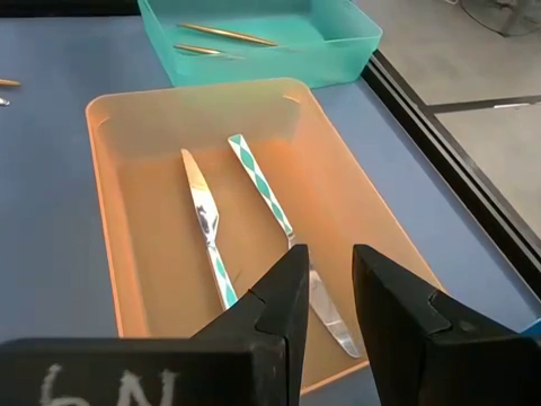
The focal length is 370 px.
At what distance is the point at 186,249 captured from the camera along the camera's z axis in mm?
297

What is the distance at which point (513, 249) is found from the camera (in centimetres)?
32.1

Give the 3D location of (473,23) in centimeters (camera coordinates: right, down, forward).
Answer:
(154.7, -136.8, 262.3)

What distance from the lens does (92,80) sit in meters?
0.412

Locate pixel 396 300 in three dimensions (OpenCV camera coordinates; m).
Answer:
(0.025, 0.019, 0.071)

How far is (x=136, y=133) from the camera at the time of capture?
325 millimetres

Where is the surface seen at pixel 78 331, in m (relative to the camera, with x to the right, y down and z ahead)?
(-0.126, 0.085, 0.254)

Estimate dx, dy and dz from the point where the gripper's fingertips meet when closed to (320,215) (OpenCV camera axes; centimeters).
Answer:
(2.6, -0.6, 22.2)

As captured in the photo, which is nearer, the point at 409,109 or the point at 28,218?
the point at 28,218

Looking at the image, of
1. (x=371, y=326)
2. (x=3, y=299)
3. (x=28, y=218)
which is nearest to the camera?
(x=371, y=326)

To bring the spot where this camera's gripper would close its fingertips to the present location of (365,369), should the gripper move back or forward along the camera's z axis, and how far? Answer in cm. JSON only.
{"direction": "forward", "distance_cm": 14.6}

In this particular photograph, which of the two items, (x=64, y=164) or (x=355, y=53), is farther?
(x=355, y=53)

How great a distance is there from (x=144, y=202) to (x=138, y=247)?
0.044 meters

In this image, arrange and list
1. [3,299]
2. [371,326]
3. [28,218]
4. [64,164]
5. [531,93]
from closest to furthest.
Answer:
1. [371,326]
2. [3,299]
3. [28,218]
4. [64,164]
5. [531,93]

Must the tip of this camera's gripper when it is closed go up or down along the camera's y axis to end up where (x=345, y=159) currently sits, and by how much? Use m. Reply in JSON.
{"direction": "up", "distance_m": 0.053}

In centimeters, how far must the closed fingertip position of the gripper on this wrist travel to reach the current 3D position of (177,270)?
20.3

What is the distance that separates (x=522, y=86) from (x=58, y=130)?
8.581ft

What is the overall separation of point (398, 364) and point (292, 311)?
2.6 centimetres

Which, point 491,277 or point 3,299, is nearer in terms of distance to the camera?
point 3,299

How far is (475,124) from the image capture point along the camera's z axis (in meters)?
1.861

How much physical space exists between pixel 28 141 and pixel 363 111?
0.348 meters

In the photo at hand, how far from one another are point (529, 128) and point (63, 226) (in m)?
2.301

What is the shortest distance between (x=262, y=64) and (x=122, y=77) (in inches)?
6.25

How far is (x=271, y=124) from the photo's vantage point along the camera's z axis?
36.8cm

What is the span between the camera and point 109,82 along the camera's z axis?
413mm

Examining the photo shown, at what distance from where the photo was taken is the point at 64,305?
10.36 inches

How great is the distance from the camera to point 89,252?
290 mm
